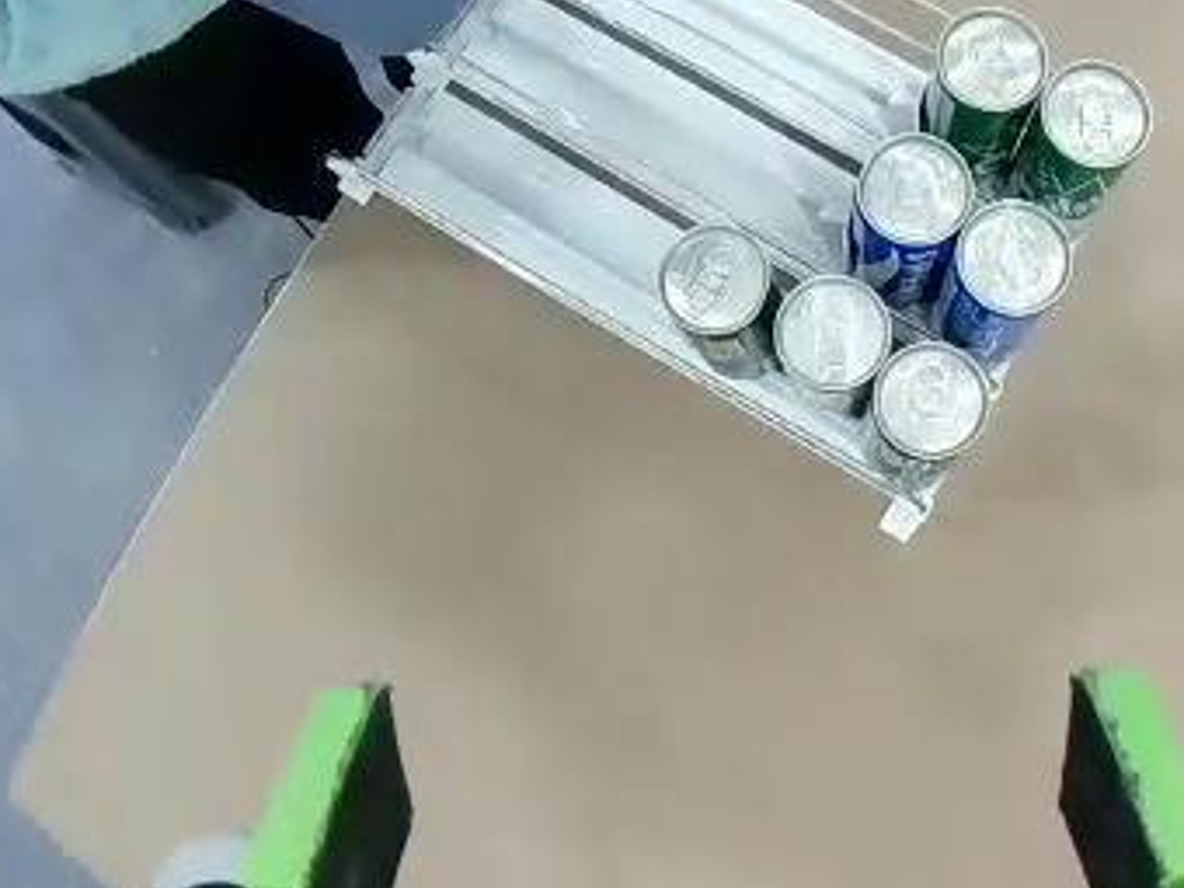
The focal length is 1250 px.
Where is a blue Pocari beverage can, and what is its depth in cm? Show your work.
Pixel: (914, 193)
Edges: (854, 198), (955, 237)
Apparent span = √((955 − 854)² + (237 − 198)²) = 108 px
Actual span ≈ 4.7 cm
Depth = focal length × actual span / apparent span = 1250 × 4.7 / 108 = 54.4 cm
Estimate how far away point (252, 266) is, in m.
1.638
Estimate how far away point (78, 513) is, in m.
1.569
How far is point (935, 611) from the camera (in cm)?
64.5
